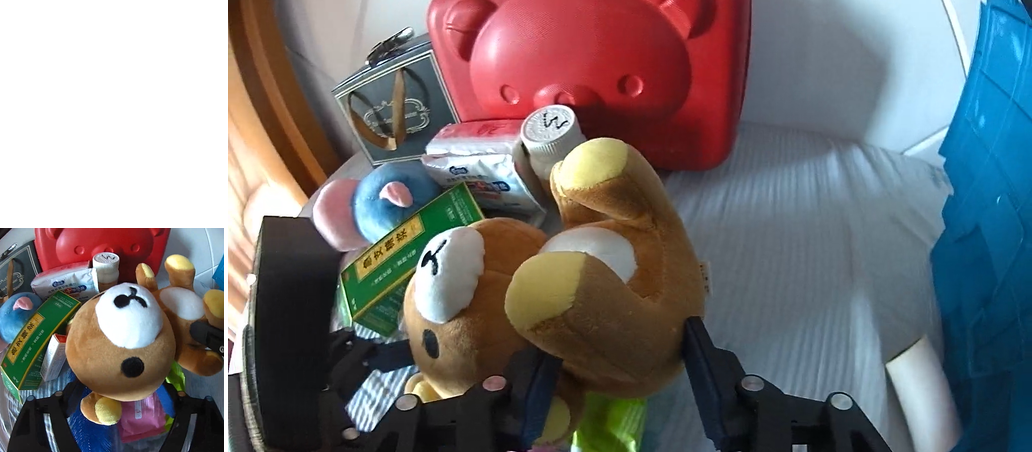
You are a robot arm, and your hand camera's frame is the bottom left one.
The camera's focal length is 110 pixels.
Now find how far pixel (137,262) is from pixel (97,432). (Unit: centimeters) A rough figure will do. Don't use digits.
thirty-three centimetres
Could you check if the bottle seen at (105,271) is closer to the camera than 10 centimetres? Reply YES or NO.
NO
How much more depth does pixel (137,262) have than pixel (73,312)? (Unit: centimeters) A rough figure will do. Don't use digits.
five centimetres
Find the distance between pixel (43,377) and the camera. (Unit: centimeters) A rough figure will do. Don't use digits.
thirteen centimetres
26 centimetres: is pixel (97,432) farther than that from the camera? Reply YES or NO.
NO
